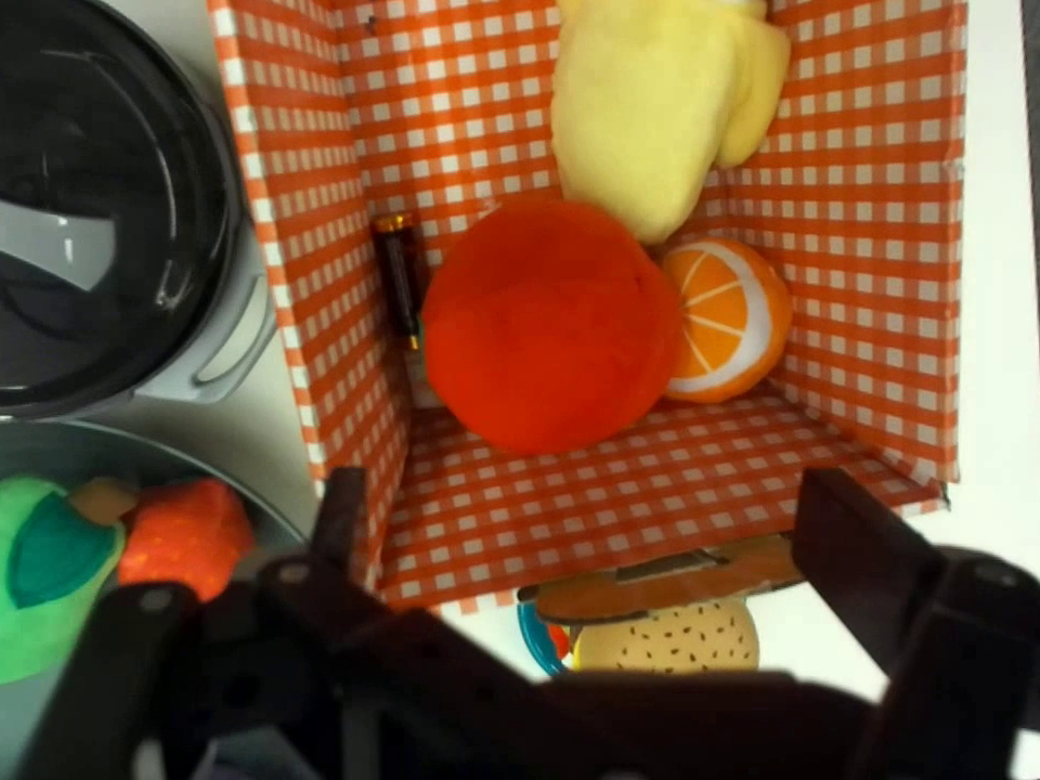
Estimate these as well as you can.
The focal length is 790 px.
Input: On the screen, which way vertically is the big red plush at 546,326 from the yellow plush at 649,108? Up or down?
Output: down
Input: Is the big red plush at 546,326 too wide to go between the gripper's fingers at their full opening of 200 mm?
Output: no
Input: Tell me whether the yellow plush at 649,108 needs to go down or up in the image to reach the checked basket at 476,531.
Output: down
Input: Moving the yellow plush at 649,108 horizontally to reach the checked basket at 476,531: right or left?
Output: left
